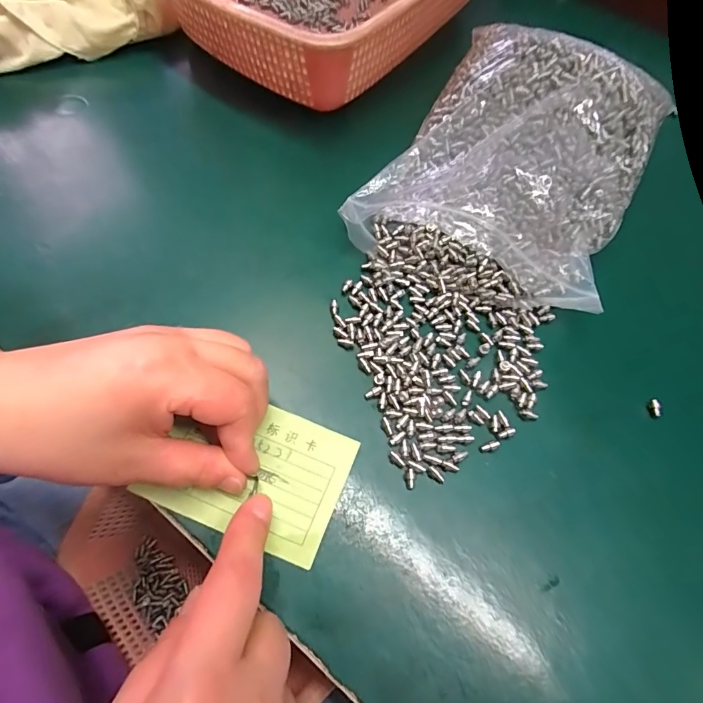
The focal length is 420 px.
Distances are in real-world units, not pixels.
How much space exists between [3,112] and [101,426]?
0.334 meters

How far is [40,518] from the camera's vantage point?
1.203ft

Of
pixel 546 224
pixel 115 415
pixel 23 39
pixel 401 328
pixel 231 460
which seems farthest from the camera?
pixel 23 39

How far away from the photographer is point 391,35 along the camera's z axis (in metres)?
0.319

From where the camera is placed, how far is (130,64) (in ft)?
1.190

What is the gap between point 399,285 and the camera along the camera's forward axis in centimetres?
27.3

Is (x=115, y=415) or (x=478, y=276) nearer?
(x=115, y=415)

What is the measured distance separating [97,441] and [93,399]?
0.056ft

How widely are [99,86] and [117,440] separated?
0.339m

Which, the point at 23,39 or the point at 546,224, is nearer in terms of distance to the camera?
the point at 546,224

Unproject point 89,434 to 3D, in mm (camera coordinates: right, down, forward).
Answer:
(-100, 32, 162)

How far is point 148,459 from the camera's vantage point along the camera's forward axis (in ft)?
0.589

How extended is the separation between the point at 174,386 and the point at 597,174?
29.6cm

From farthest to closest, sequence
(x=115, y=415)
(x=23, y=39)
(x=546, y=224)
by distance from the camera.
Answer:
(x=23, y=39) > (x=546, y=224) > (x=115, y=415)

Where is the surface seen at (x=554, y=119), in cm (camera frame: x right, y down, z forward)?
(13.9, -15.9, 29.1)

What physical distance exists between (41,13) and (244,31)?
17.8cm

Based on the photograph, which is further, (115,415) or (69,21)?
(69,21)

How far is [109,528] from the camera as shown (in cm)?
37.1

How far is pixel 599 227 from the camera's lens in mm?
285

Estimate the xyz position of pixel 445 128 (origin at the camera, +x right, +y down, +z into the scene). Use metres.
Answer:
(0.067, -0.158, 0.301)

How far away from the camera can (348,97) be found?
1.070 ft

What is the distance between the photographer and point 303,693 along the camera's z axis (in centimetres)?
26.4

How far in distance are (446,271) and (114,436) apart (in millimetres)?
208
